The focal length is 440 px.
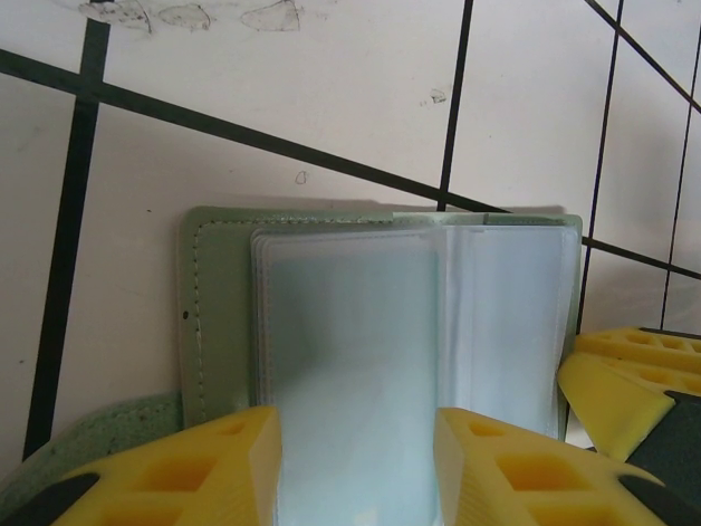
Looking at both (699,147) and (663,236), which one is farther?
(699,147)

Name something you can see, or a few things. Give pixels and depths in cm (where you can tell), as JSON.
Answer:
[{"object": "grey-green cover", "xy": [213, 319], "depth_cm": 9.8}, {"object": "clear sleeve", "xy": [358, 426]}]

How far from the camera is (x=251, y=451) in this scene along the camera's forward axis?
2.90 inches

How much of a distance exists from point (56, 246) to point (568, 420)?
0.209 m

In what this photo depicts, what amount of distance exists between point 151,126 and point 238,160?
1.9 centimetres

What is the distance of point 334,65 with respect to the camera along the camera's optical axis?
11.5 centimetres

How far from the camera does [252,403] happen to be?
0.102 m

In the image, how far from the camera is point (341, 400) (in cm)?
11.3

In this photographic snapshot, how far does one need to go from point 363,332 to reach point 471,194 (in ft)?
0.215

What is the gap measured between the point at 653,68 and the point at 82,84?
0.859 ft

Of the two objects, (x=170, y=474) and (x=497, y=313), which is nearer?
(x=170, y=474)

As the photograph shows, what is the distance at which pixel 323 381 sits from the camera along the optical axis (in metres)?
0.110

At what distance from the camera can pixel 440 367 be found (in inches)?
5.36

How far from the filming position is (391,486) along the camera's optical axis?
128 millimetres

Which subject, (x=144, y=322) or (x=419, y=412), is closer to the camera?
(x=144, y=322)

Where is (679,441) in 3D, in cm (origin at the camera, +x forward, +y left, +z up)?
(14.3, -10.8, -5.9)

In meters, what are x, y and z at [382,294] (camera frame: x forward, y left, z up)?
(0.120, -0.009, -0.008)

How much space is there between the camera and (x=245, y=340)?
101mm
